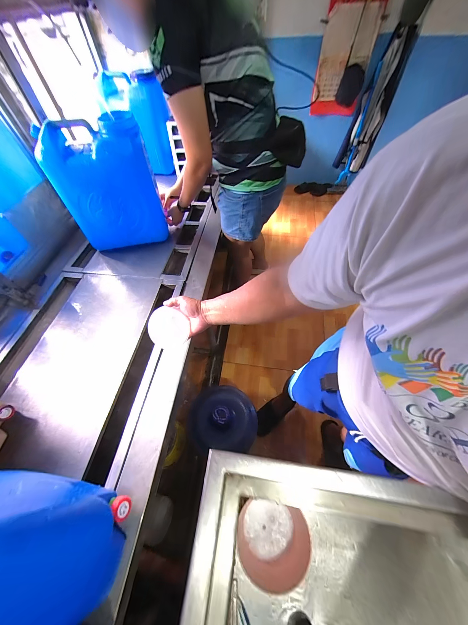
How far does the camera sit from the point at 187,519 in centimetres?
106.5

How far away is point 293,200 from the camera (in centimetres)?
252.7

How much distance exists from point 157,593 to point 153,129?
203.9 cm

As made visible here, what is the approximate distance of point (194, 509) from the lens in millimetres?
1104

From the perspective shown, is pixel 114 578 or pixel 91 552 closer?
pixel 91 552

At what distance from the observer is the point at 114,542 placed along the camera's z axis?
438mm

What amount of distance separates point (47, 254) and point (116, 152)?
606mm

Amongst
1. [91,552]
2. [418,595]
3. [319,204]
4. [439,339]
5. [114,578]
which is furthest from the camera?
[319,204]

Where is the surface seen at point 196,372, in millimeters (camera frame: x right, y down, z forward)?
(-238, 379, 1425)

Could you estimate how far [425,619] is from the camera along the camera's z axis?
0.531 meters

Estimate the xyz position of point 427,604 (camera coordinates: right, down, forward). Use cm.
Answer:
(47.0, 70.9, 54.5)

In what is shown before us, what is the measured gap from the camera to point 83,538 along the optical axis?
1.189 ft

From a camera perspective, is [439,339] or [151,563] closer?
[439,339]

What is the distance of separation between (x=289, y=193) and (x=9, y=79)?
7.508 feet

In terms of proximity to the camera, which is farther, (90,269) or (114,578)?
(90,269)

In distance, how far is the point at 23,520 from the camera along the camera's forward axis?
0.273 meters

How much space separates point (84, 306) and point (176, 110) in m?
0.710

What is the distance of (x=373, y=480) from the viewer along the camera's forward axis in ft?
1.048

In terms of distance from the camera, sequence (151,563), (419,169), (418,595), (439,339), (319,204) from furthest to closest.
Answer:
1. (319,204)
2. (151,563)
3. (418,595)
4. (439,339)
5. (419,169)

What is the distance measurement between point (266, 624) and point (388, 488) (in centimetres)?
54.6

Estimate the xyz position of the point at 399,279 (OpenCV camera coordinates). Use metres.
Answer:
(0.134, -0.027, 0.182)

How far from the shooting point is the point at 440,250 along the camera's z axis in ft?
0.504

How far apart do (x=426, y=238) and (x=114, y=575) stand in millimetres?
733
